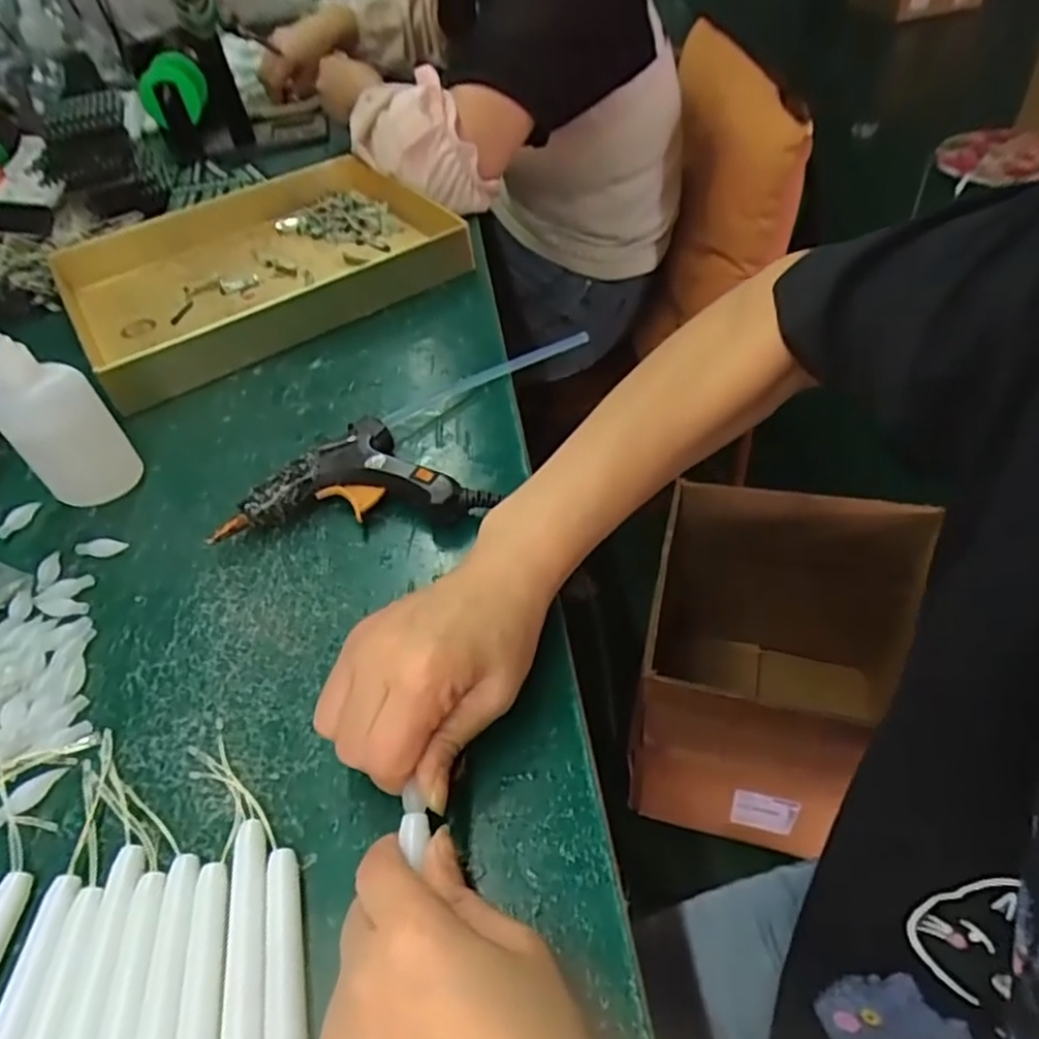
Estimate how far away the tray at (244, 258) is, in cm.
59.8
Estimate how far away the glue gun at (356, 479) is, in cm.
41.5
